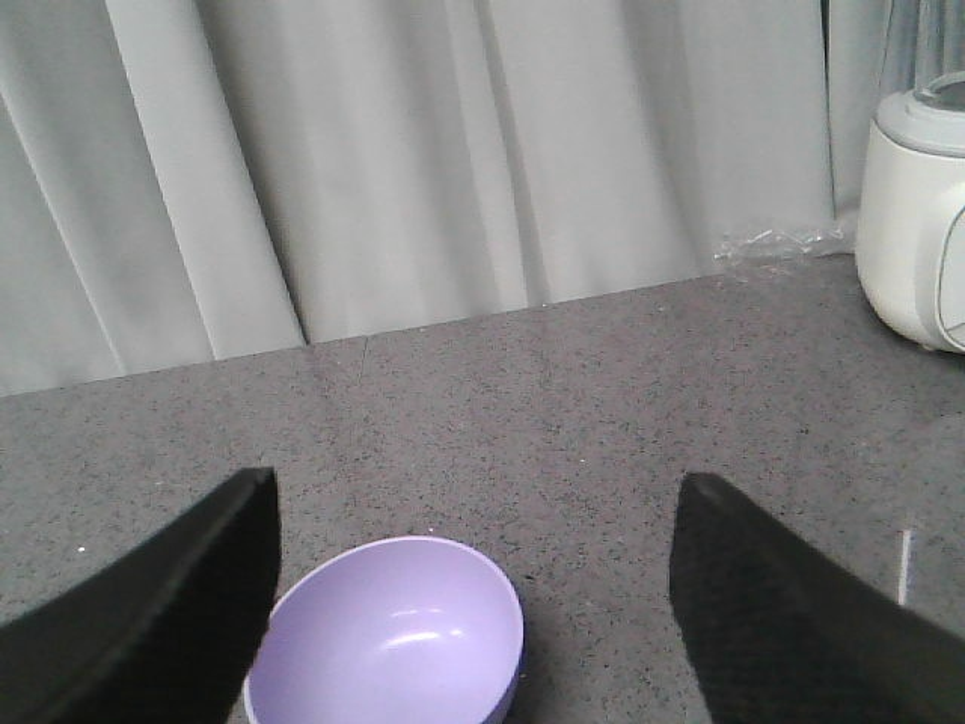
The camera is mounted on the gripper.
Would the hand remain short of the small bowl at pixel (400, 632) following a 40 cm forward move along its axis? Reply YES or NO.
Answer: NO
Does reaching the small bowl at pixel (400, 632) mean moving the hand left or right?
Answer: left
